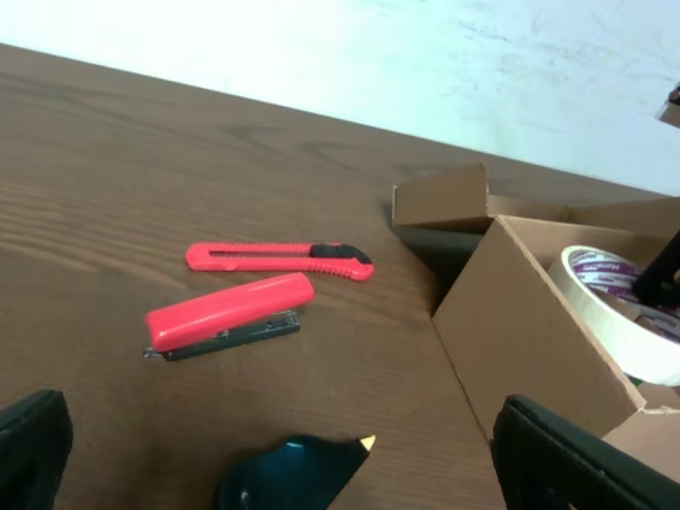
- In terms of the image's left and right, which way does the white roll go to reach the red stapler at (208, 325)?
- left
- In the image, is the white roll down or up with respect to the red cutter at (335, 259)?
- down
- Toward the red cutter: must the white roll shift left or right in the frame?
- left
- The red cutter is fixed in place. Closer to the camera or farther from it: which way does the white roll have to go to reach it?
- farther
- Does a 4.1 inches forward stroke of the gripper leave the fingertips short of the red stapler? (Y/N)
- Y
